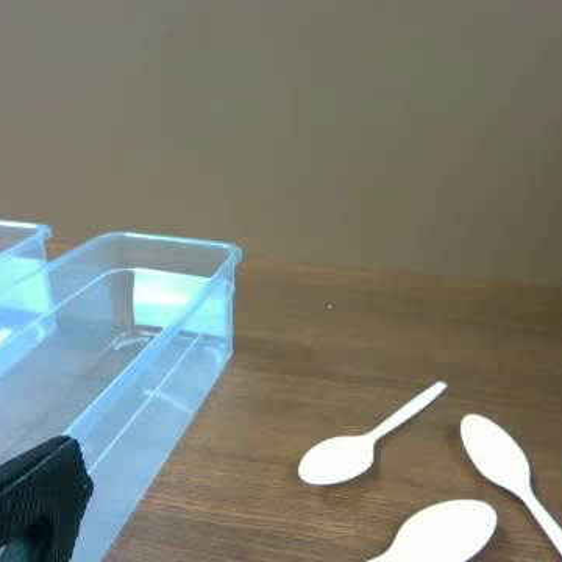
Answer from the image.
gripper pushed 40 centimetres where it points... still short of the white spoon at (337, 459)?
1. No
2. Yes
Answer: 1
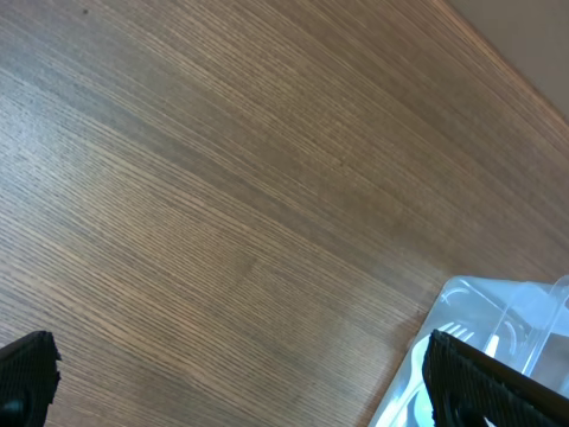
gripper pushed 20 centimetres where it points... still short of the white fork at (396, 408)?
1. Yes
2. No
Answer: 2
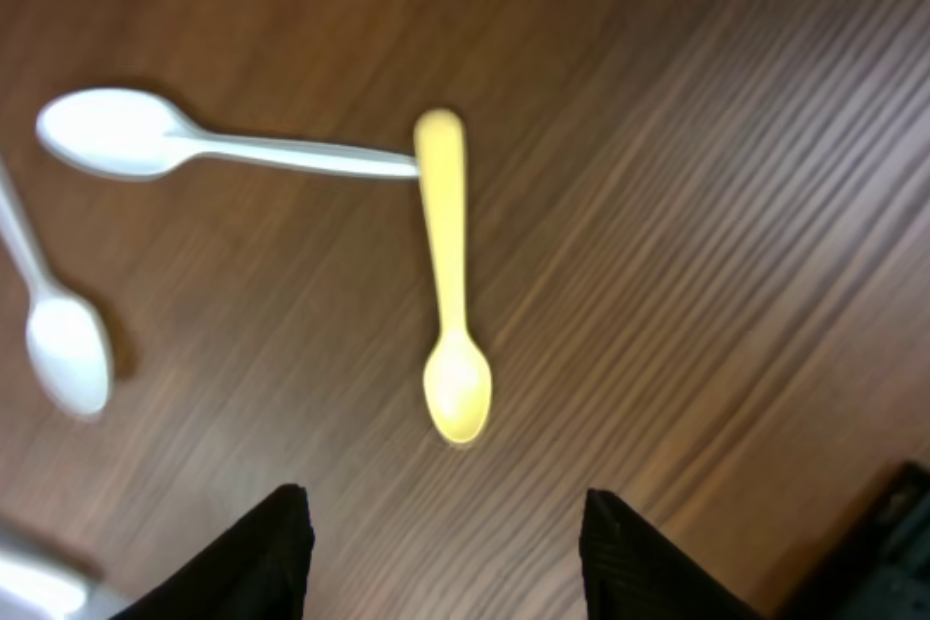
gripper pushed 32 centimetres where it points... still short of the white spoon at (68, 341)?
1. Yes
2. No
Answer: 2
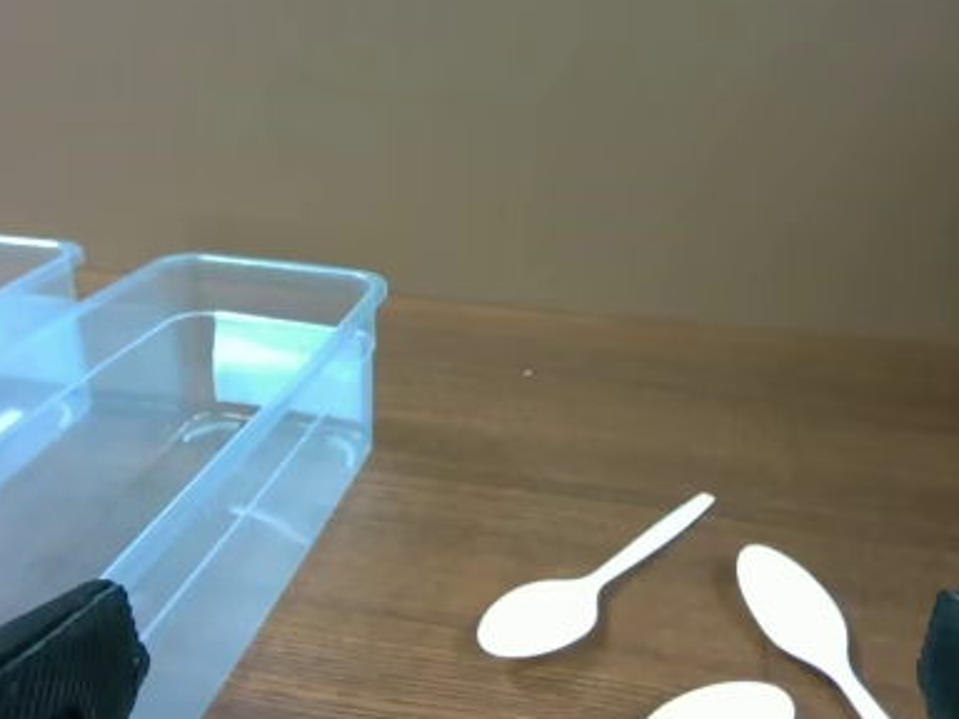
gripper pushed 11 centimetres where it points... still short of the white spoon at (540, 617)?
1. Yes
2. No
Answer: 1
